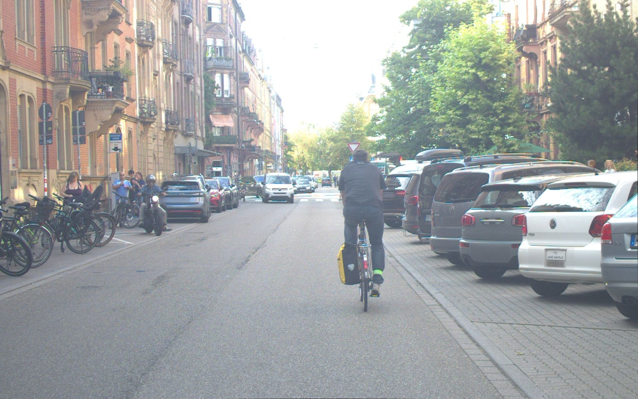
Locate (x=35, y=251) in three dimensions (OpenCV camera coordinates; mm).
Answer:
(-4579, 899, 18543)

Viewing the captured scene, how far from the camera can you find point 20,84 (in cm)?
3061

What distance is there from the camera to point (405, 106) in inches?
2942

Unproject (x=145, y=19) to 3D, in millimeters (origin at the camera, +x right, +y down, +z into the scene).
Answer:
(-7844, -7971, 51919)

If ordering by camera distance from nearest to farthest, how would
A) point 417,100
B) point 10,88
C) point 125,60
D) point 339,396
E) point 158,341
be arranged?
point 339,396
point 158,341
point 10,88
point 125,60
point 417,100

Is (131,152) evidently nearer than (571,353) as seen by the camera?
No

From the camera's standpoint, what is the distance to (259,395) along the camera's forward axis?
7964mm

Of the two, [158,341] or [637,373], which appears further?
[158,341]

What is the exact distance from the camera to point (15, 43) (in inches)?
1184

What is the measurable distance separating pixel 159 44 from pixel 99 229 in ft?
105

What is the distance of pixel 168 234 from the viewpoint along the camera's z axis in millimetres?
29164

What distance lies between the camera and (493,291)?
14.6m

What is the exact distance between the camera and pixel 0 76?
2866cm

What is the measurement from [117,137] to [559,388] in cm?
3592

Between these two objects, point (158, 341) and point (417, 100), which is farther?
point (417, 100)

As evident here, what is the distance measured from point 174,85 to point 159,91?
654cm

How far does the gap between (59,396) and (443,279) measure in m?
9.46

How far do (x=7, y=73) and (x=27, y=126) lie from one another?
2422 millimetres

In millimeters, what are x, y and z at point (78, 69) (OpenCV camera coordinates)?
(-7763, -4058, 37024)

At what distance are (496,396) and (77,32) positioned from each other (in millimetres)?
31718

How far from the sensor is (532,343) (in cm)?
1020

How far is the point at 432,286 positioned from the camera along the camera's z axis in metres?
15.7

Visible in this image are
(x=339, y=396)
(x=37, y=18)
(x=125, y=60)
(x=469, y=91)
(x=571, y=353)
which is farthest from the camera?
(x=469, y=91)
